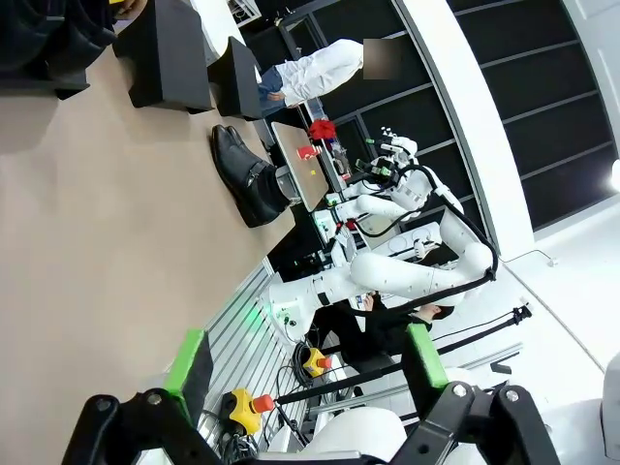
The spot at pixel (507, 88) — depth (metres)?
Its depth is about 3.575 m.

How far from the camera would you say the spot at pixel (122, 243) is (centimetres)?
42.0 cm, roughly.

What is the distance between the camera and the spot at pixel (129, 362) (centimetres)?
Roughly 35.7 cm from the viewpoint.

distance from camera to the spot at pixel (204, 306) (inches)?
Close to 21.7 in.

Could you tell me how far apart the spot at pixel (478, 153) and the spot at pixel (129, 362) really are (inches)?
Close to 169.1 in.

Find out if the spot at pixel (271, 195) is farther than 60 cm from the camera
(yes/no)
Yes.

